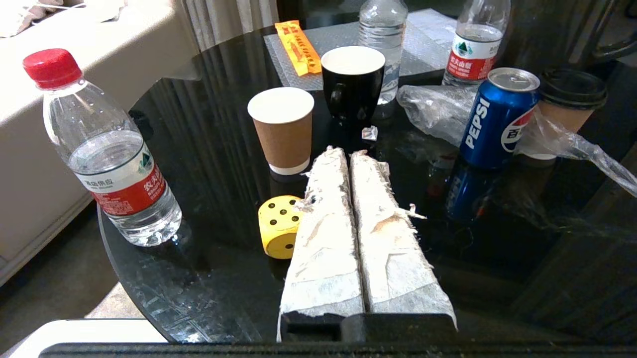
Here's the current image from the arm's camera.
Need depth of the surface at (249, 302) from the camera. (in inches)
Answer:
12 in, roughly.
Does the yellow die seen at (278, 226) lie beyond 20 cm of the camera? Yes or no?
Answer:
yes
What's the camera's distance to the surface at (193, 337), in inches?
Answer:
Estimated at 11 in.
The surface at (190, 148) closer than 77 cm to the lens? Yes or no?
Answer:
yes
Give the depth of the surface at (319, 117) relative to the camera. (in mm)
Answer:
Close to 523 mm.
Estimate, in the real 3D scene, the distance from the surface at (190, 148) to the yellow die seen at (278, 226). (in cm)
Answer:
About 25 cm apart.
